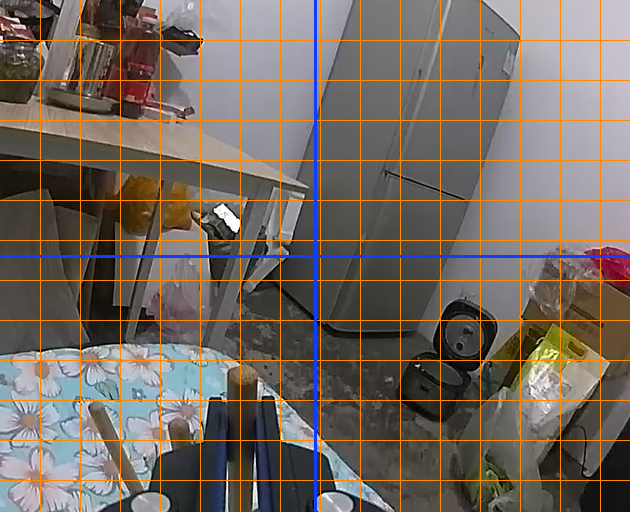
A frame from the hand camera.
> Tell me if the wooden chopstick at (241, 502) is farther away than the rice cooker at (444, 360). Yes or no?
no
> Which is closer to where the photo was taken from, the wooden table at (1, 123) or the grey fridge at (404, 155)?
the wooden table
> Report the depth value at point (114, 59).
108 centimetres
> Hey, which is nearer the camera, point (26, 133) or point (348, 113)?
point (26, 133)
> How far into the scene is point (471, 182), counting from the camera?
228 centimetres
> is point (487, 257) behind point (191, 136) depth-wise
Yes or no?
yes
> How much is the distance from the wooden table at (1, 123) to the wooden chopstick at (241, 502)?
68 centimetres
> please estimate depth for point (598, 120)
190 centimetres
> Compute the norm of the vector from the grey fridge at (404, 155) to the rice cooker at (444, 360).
84 centimetres
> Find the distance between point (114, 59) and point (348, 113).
130 centimetres
